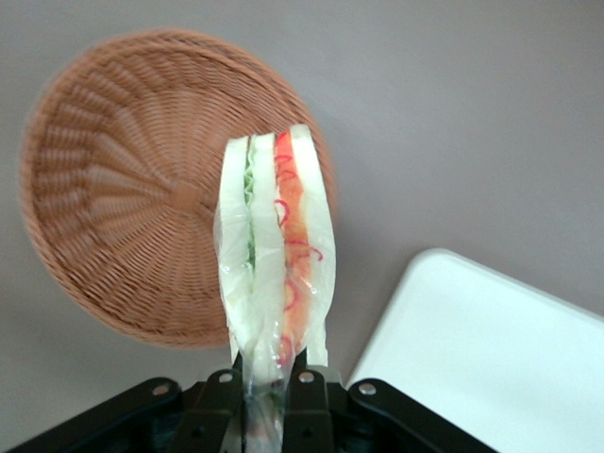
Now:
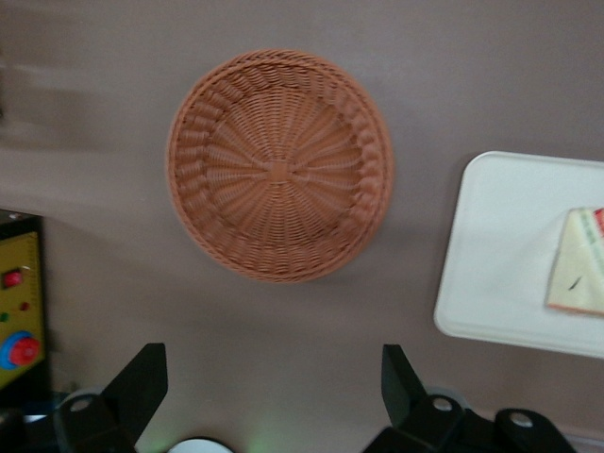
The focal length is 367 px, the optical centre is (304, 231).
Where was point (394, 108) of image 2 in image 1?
[353, 165]
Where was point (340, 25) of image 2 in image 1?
[316, 42]
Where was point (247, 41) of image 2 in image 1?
[193, 19]
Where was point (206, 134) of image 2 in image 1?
[101, 118]
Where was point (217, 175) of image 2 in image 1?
[104, 176]
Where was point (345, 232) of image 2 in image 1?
hidden
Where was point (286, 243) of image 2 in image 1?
[173, 289]
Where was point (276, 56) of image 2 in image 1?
[221, 51]
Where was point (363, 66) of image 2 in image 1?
[330, 103]
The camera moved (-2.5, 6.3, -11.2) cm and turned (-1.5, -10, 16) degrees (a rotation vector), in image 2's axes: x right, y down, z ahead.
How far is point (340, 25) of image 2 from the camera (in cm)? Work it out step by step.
Match in image 1: (316, 42)
Lens distortion: small
Without the rotation = (316, 42) rotated by (1.5, 10, -16) degrees = (325, 23)
Parallax in x = 325 - 340 = -15 px
Pixels from centre = 325 - 304 = 21 px
Depth = (focal length * move right - pixels from centre * move ahead) / parallax = (367 * (-2.5) - 21 * (-11.2)) / (-15) = (-917.5 - (-235.2)) / (-15) = -682.3 / (-15) = 45.5 cm
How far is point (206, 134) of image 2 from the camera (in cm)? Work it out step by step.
Match in image 1: (101, 118)
Lens distortion: small
Without the rotation = (101, 118) rotated by (1.5, 10, -16) degrees = (154, 165)
Parallax in x = 154 - 206 = -52 px
Pixels from centre = 154 - 304 = -150 px
Depth = (focal length * move right - pixels from centre * move ahead) / parallax = (367 * (-2.5) - (-150) * (-11.2)) / (-52) = (-917.5 - 1680) / (-52) = -2597.5 / (-52) = 50.0 cm
